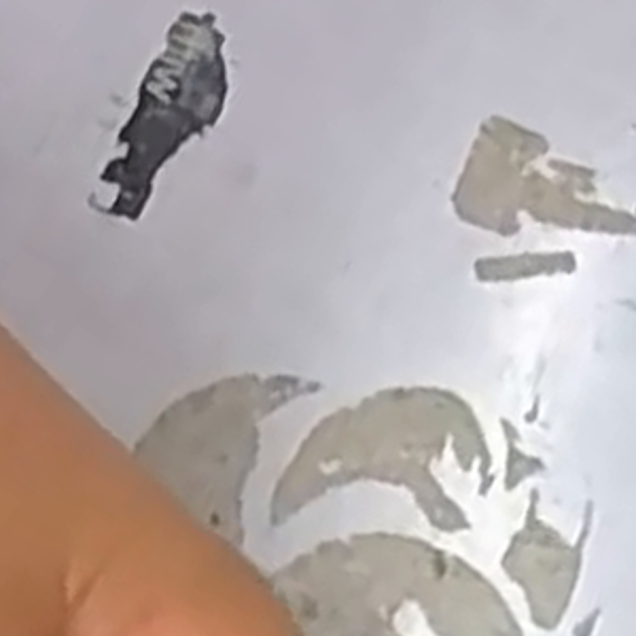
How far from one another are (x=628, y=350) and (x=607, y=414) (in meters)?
0.014

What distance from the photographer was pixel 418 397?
31.0 cm

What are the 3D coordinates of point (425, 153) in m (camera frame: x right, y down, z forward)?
(0.022, -0.033, 0.325)

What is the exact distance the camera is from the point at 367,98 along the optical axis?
328 millimetres

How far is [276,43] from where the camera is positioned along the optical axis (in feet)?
1.083

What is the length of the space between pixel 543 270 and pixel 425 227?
2.5 cm

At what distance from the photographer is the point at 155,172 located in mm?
321

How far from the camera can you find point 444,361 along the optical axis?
0.312 meters

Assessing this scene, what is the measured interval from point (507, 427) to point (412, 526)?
26mm

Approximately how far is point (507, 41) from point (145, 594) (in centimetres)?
15.7

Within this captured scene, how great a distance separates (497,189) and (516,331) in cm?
2.9

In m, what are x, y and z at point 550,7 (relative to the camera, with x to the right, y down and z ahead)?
(0.049, -0.065, 0.333)

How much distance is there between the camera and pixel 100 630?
219mm

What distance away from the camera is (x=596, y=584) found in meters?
0.302

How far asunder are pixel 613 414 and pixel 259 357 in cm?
6.8

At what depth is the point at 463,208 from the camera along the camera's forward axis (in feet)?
1.051

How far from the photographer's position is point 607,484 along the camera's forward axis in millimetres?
308

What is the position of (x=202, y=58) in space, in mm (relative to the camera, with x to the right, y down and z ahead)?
(-24, -53, 329)
